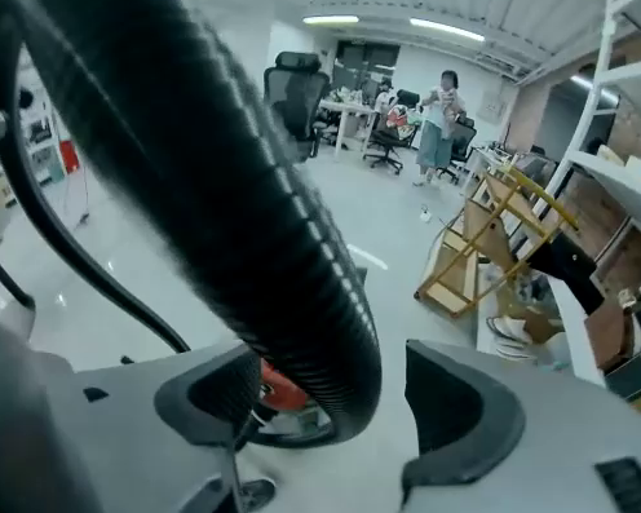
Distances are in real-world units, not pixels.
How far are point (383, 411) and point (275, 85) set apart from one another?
7.033 ft

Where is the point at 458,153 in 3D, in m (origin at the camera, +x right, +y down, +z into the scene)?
(2.530, -1.901, 2.857)

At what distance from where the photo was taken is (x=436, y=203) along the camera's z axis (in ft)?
6.897

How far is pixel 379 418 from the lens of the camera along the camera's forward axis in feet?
2.061

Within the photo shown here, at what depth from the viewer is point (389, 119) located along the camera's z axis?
232.0 centimetres

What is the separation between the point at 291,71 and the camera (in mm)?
1175

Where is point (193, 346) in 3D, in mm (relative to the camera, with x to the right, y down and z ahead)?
(-544, 388, 726)

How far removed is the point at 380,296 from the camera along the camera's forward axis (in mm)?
1049

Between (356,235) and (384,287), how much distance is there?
1.530 ft

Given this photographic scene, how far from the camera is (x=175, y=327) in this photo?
76.3 cm

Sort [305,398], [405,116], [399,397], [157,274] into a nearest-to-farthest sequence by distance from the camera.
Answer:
[305,398]
[399,397]
[157,274]
[405,116]

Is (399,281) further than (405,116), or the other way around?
(405,116)

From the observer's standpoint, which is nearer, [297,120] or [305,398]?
[305,398]

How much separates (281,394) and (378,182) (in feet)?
7.704

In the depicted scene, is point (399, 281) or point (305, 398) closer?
point (305, 398)

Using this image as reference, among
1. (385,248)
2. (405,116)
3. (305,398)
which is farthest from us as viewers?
(405,116)

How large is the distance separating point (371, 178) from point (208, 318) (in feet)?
7.353

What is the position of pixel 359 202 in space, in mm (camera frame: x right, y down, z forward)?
(372, -516, 1793)

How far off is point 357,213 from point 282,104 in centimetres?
110.3

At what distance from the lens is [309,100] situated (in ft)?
4.191

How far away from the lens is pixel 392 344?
0.859m

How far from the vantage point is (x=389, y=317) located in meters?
0.962

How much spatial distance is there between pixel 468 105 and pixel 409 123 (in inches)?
113.66
